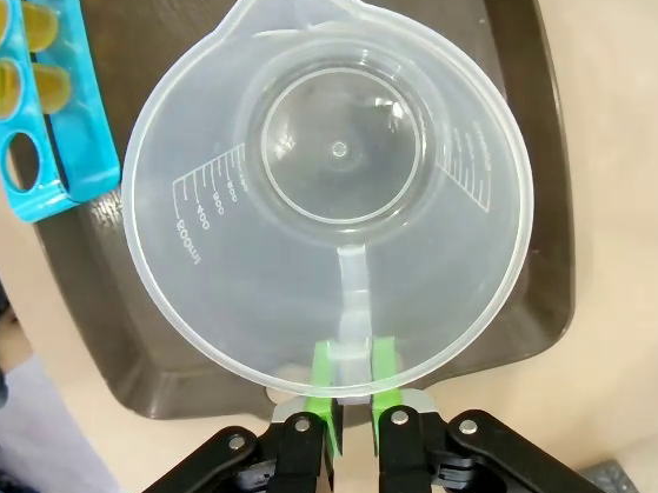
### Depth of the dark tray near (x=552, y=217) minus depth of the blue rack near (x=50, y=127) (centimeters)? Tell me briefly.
By about 3.9 centimetres.

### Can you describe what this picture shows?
A black gripper with green fingertips is at the handle of a clear measuring jug seen from above, over a dark tray on a beige table, with a blue rack holding yellowish tubes at the upper left.

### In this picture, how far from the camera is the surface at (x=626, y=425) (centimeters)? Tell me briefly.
27.6 centimetres, roughly.

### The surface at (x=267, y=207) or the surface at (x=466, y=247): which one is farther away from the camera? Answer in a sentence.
The surface at (x=267, y=207) is the farther one.

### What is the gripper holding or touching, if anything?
The gripper's green-tipped fingers are around the handle of a clear plastic measuring jug.

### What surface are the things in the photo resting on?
They are on a light beige tabletop, with a dark metal tray on it.

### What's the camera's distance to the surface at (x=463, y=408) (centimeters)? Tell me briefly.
27.0 centimetres from the camera.

